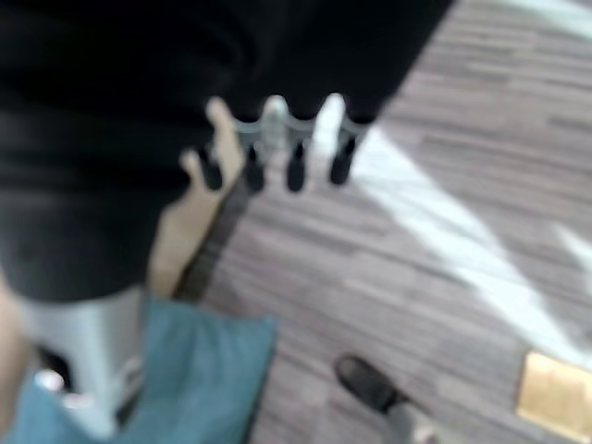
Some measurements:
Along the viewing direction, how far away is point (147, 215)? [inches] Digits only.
2.5

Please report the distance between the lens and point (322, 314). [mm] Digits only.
585

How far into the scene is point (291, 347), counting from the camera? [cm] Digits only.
57.8

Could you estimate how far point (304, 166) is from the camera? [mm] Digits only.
147

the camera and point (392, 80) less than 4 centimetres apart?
no

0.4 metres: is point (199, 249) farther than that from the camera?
yes

